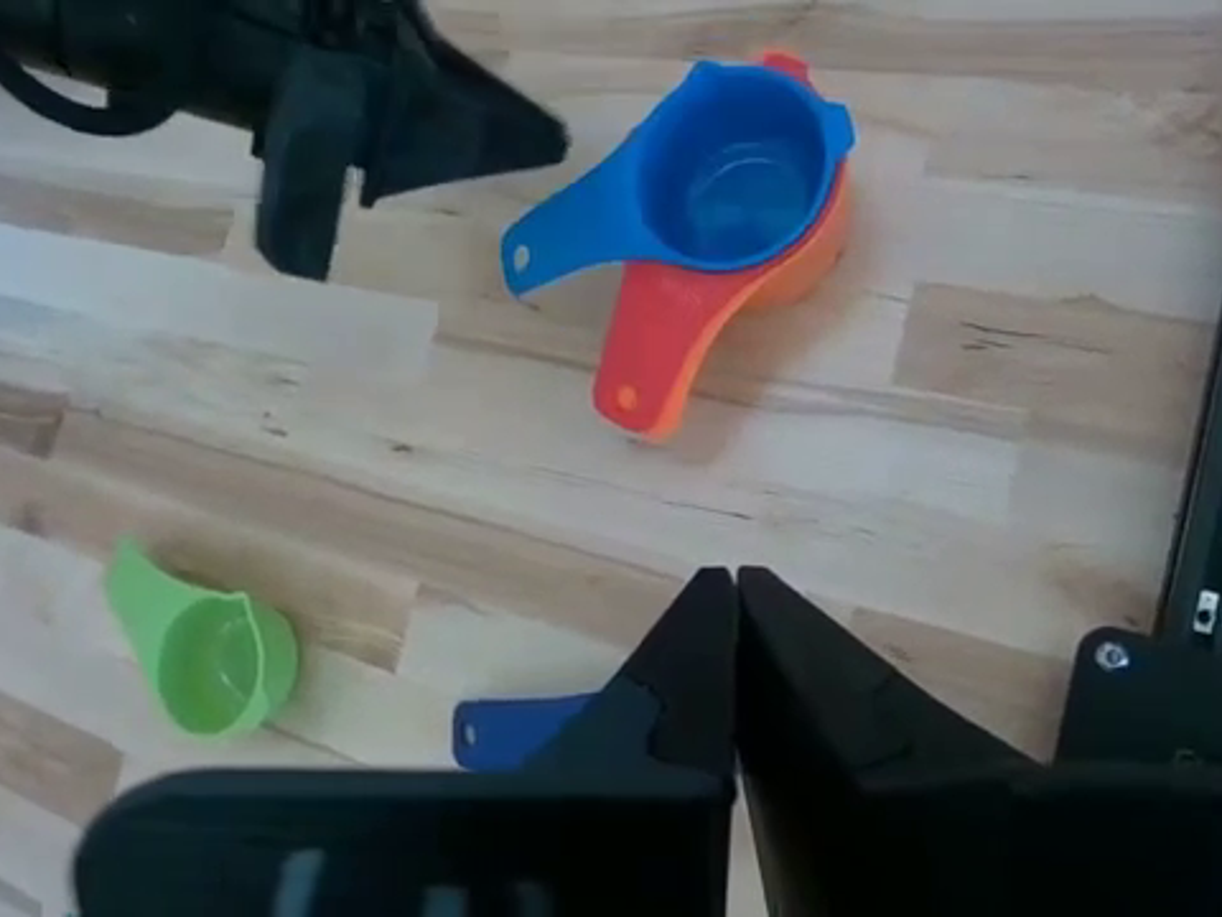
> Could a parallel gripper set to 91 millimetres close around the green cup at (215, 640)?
Yep
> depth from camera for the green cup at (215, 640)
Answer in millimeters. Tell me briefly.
That's 404 millimetres.
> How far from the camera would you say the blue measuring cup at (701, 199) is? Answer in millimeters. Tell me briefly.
I'd say 325 millimetres.
